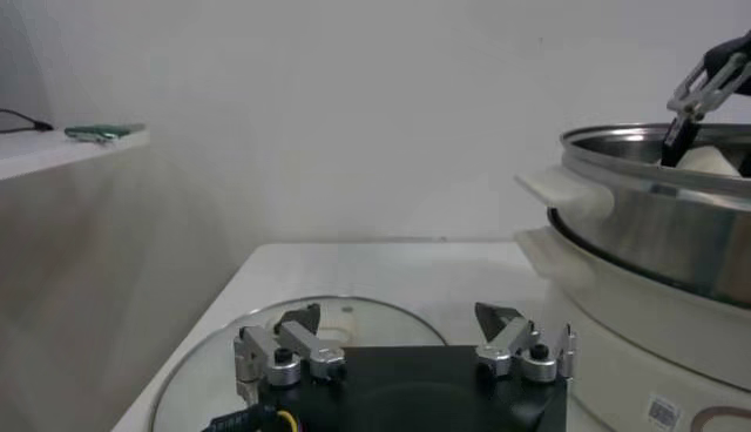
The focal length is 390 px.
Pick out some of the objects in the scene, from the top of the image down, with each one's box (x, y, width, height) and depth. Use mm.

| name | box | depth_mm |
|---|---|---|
| stainless steel steamer pot | [517, 124, 234, 184] | 221 |
| white electric cooker | [516, 227, 235, 205] | 258 |
| glass lid | [151, 296, 295, 136] | 360 |

